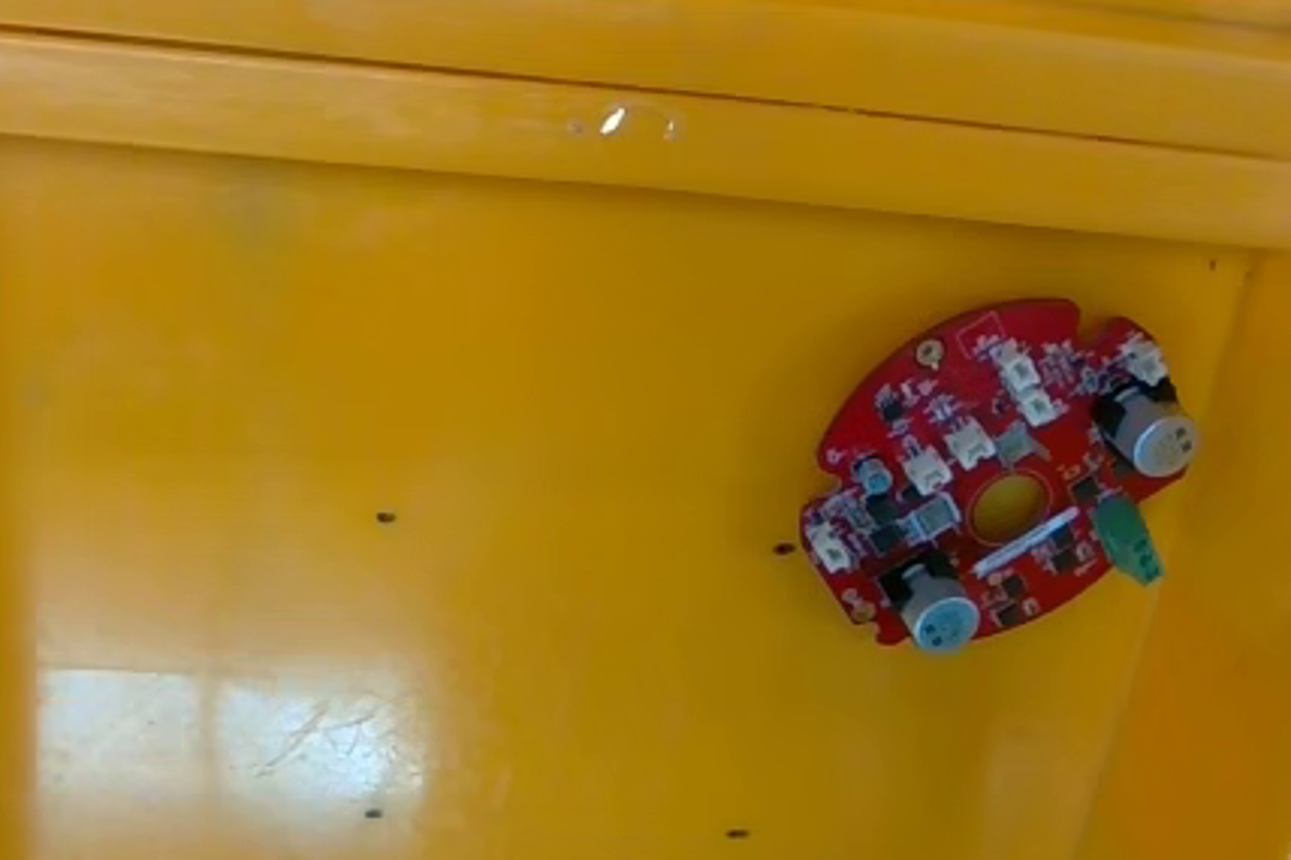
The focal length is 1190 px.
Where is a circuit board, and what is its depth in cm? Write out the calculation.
Location: (921, 463)
Endpoints: (802, 538), (1177, 404)
Size in the image = √((1177 - 802)² + (538 - 404)²) = 398 px
Real size ≈ 8.7 cm
Depth = focal length × real size / size in the image = 1190 × 8.7 / 398 = 26.0 cm
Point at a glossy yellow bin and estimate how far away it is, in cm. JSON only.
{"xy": [429, 101], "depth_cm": 18.1}
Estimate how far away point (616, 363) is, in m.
0.266
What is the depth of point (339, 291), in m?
0.255
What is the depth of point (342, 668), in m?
0.288
